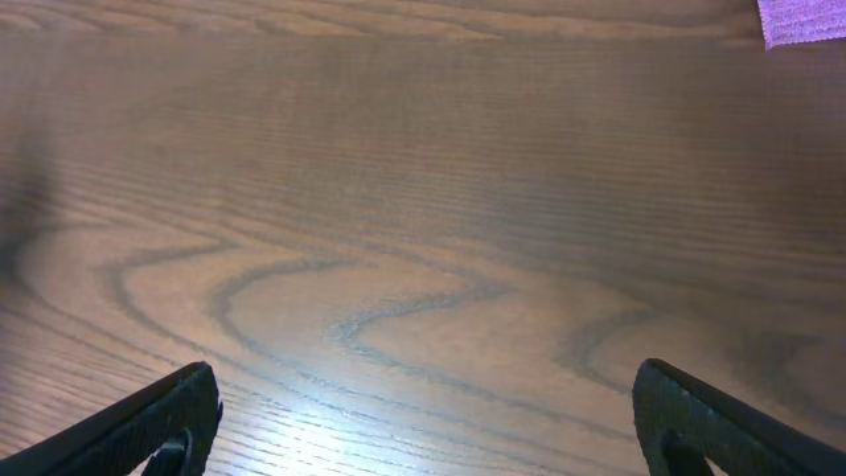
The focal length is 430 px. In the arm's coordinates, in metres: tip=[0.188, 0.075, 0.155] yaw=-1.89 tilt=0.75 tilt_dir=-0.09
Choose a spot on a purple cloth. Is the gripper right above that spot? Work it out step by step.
Purple cloth: at (797, 24)
Going straight down, the gripper lands at: (476, 377)
Offset right in the image ≈ 0.199 m
Offset up in the image ≈ 0.206 m
Image right, in the arm's axes = (cos(yaw), sin(yaw)) = (cos(-1.89), sin(-1.89)) = (-0.314, -0.949)
Image up, in the arm's axes = (-sin(yaw), cos(yaw)) = (0.949, -0.314)
Move = offset right · image right + offset up · image up = 0.199 · (-0.314, -0.949) + 0.206 · (0.949, -0.314) = (0.133, -0.254) m
Target = tip + move = (0.188, 0.075) + (0.133, -0.254) = (0.321, -0.179) m
Length of the move = √(0.133² + (-0.254)²) = 0.287 m
Lined up (within 0.02 m)? 0.287 ≥ 0.02, so no
